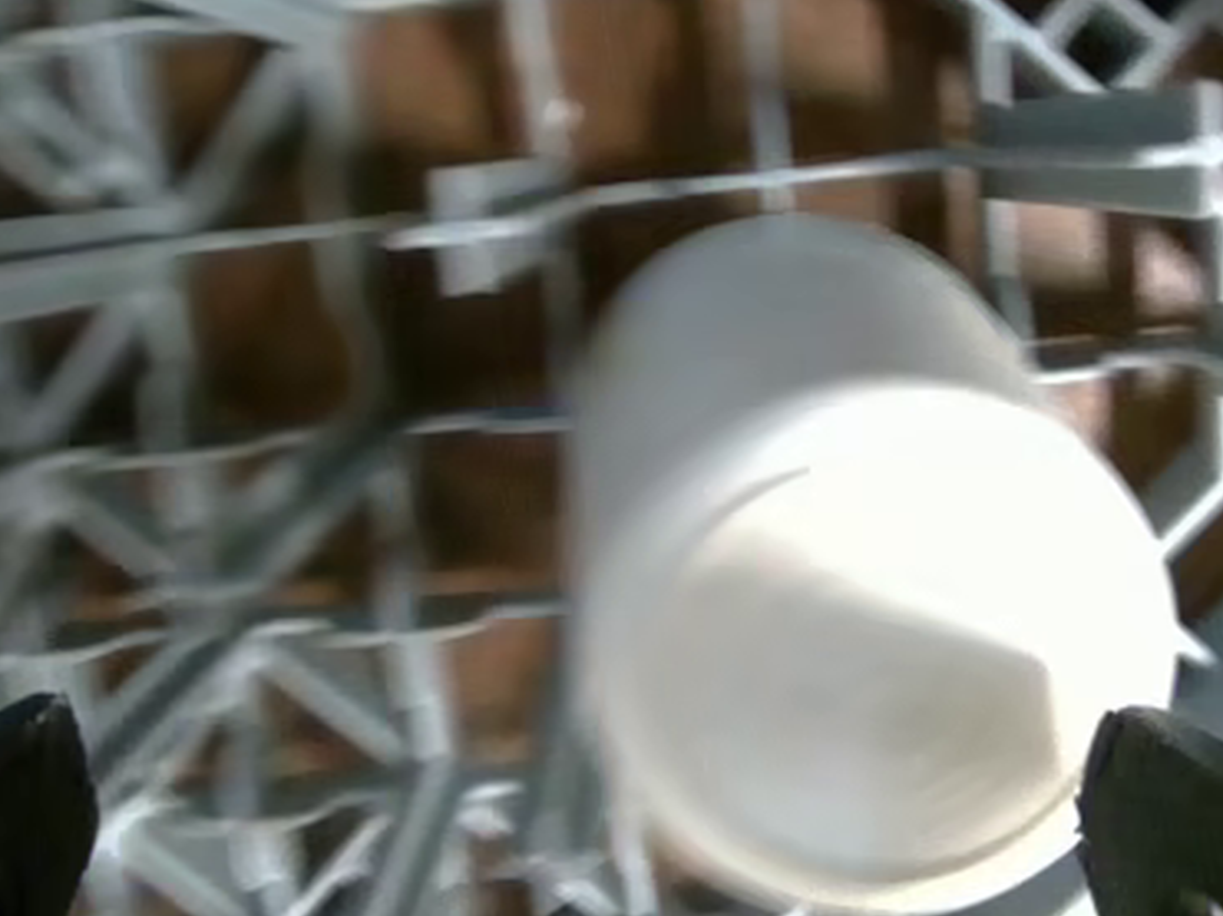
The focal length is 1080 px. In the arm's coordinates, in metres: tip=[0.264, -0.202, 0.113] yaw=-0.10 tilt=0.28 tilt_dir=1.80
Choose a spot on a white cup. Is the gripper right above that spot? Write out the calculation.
White cup: at (867, 596)
Spot straight below the gripper: (645, 447)
Offset right in the image ≈ 0.027 m
Offset up in the image ≈ 0.008 m, after correcting for the viewing angle (in raw pixels, the point is below the landing spot)
Image right, in the arm's axes = (cos(yaw), sin(yaw)) = (cos(-0.10), sin(-0.10)) = (0.995, -0.100)
Image up, in the arm's axes = (-sin(yaw), cos(yaw)) = (0.100, 0.995)
Move = offset right · image right + offset up · image up = 0.027 · (0.995, -0.100) + 0.008 · (0.100, 0.995) = (0.028, 0.005) m
Goal = tip + move = (0.264, -0.202) + (0.028, 0.005) = (0.292, -0.197) m
Length of the move = √(0.028² + 0.005²) = 0.028 m
Lined up (within 0.02 m)? 0.028 ≥ 0.02, so no
